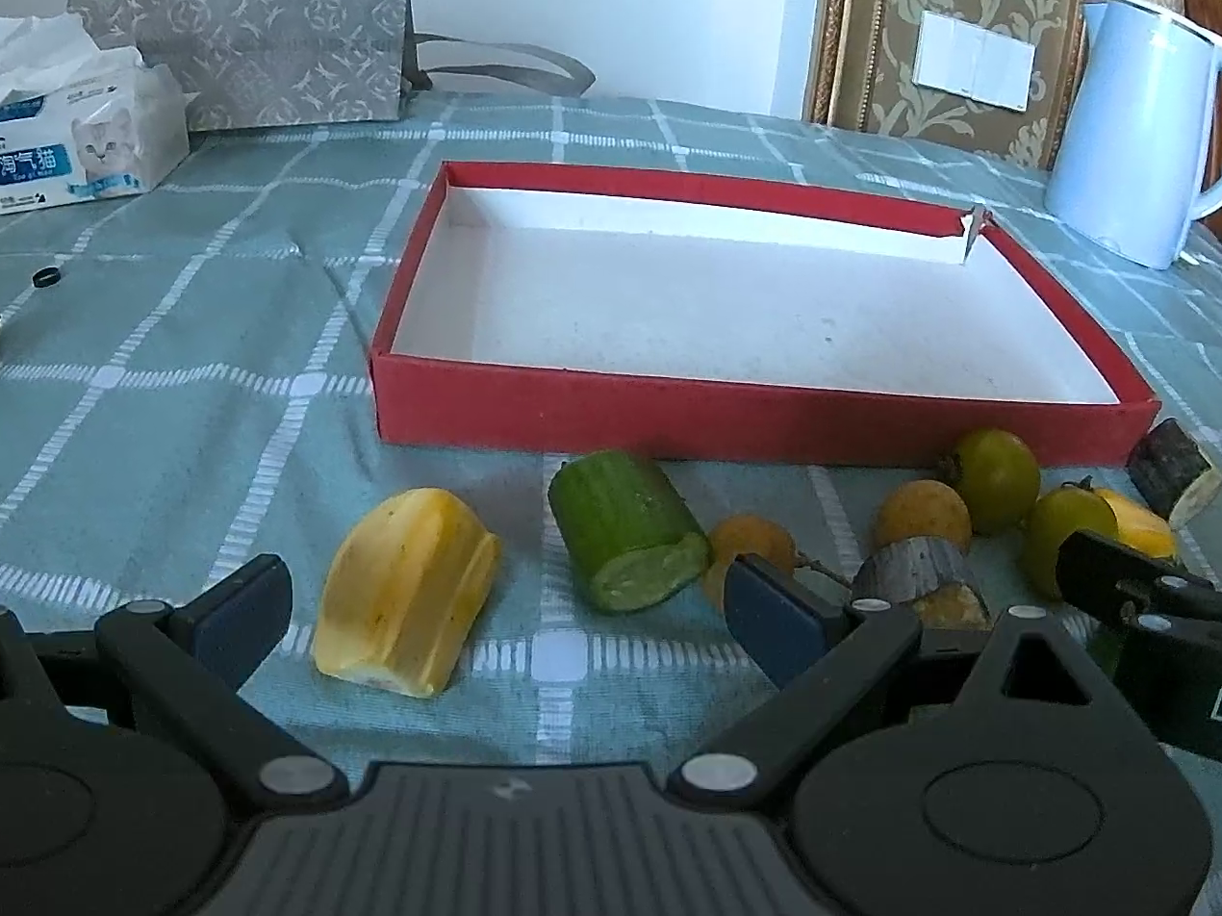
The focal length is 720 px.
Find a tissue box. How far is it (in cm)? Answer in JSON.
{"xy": [70, 142], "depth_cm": 37.8}
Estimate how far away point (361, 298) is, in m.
0.305
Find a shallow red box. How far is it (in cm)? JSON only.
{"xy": [747, 416], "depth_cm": 21.0}
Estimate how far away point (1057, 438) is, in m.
0.211
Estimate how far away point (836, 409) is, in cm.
20.6
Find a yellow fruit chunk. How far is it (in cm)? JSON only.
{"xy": [410, 594], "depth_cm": 15.1}
